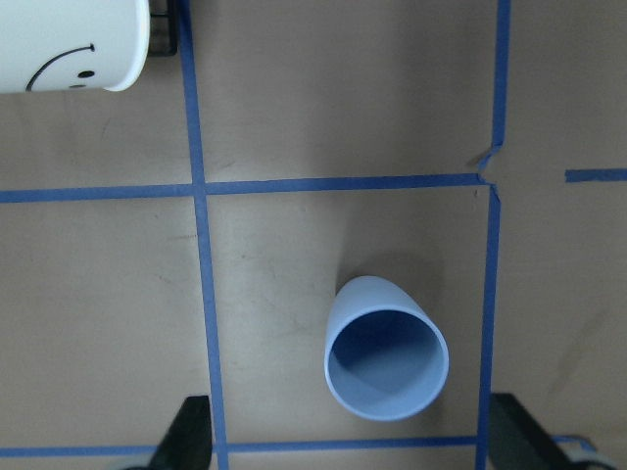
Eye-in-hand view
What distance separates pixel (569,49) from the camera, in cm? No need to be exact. About 35 cm
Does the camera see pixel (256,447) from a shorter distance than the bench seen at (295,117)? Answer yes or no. No
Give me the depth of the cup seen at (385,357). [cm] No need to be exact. About 36 cm
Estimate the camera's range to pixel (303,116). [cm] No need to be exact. About 36 cm
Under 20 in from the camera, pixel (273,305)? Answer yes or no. Yes
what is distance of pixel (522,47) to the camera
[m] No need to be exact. About 0.35 m
